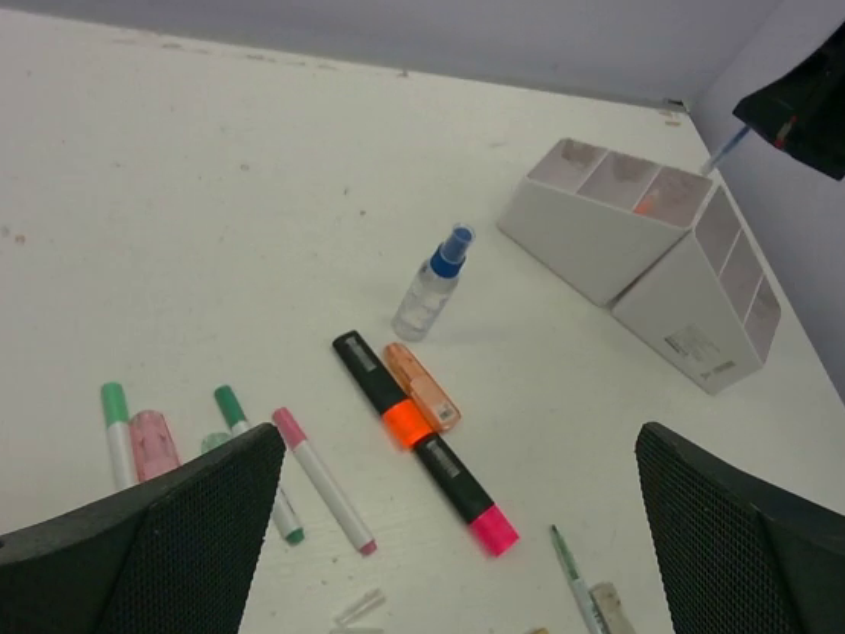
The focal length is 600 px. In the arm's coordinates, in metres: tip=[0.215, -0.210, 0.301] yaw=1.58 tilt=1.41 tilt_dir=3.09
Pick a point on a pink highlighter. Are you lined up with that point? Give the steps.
Pink highlighter: pixel (156, 456)
Where the gripper would land if it went straight down: (301, 632)
Error right in the picture ≈ -0.110 m
Error up in the picture ≈ 0.098 m
Picture right, in the arm's axes = (cos(yaw), sin(yaw)) = (cos(1.58), sin(1.58)) = (-0.009, 1.000)
Picture up, in the arm's axes = (-sin(yaw), cos(yaw)) = (-1.000, -0.009)
Move = error right × picture right + error up × picture up = -0.110 × (-0.009, 1.000) + 0.098 × (-1.000, -0.009) = (-0.097, -0.111) m
New position = tip + move = (0.215, -0.210) + (-0.097, -0.111) = (0.118, -0.321) m
Length of the move = √((-0.097)² + (-0.111)²) = 0.147 m
Lined up (within 0.02 m)? 0.147 ≥ 0.02, so no
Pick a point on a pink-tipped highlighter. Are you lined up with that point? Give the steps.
Pink-tipped highlighter: pixel (304, 453)
Where the gripper would land if it went straight down: (301, 632)
Error right in the picture ≈ -0.018 m
Error up in the picture ≈ 0.116 m
Picture right, in the arm's axes = (cos(yaw), sin(yaw)) = (cos(1.58), sin(1.58)) = (-0.009, 1.000)
Picture up, in the arm's axes = (-sin(yaw), cos(yaw)) = (-1.000, -0.009)
Move = error right × picture right + error up × picture up = -0.018 × (-0.009, 1.000) + 0.116 × (-1.000, -0.009) = (-0.116, -0.019) m
New position = tip + move = (0.215, -0.210) + (-0.116, -0.019) = (0.099, -0.229) m
Length of the move = √((-0.116)² + (-0.019)²) = 0.118 m
Lined up (within 0.02 m)? 0.118 ≥ 0.02, so no
